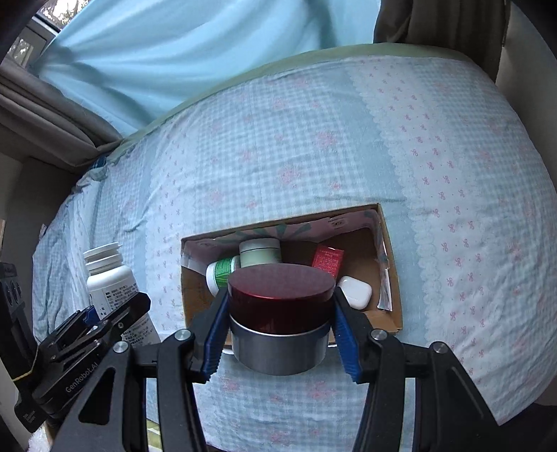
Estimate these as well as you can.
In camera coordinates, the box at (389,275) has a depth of 23.3cm.
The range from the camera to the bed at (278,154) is 41.7cm.
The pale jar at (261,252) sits 32.0cm from the camera.
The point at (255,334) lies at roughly 7.9cm from the camera.
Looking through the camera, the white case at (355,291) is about 29.9cm away.
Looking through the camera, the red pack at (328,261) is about 30.4cm away.
